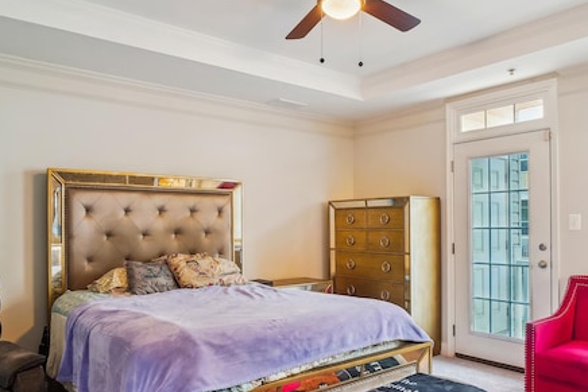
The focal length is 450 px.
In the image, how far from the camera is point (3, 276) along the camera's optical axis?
3.29 metres

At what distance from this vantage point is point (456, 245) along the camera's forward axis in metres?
4.42

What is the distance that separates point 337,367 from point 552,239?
2.43 meters

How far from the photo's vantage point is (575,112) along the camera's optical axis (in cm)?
365

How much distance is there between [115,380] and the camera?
202 cm

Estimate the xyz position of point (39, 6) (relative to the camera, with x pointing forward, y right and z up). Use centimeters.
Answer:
(291, -154, 115)

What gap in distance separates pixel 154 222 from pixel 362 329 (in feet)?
7.05

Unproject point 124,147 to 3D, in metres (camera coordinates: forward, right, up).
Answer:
(3.92, -1.42, 0.40)

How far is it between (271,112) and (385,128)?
4.34ft

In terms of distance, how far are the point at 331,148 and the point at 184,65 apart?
225 centimetres

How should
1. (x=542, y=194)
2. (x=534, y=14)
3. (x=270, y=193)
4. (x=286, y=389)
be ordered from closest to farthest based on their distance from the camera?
(x=286, y=389)
(x=534, y=14)
(x=542, y=194)
(x=270, y=193)

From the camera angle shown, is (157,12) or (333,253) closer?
(157,12)

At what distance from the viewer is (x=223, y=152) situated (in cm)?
450

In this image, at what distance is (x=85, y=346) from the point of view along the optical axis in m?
2.40

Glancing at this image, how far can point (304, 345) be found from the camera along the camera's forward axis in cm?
221

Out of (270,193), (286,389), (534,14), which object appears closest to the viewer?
(286,389)

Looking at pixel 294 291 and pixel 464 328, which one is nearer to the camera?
pixel 294 291

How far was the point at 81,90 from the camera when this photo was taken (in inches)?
147

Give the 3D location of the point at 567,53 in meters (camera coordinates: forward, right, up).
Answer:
(3.33, 2.00, 1.04)

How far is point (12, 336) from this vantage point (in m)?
3.29

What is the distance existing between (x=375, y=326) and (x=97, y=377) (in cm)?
148

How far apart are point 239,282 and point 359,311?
1.43m

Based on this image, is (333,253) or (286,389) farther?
(333,253)
